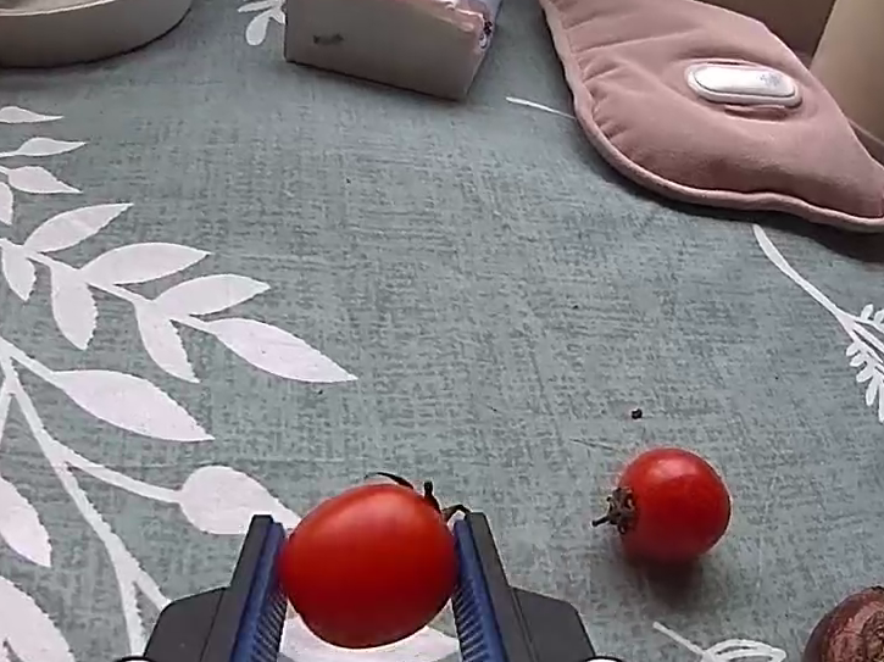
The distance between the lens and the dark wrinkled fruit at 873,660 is 5.2 inches.
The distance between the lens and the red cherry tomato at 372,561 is 4.2 inches.
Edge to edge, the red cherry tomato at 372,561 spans 1.0 inches.
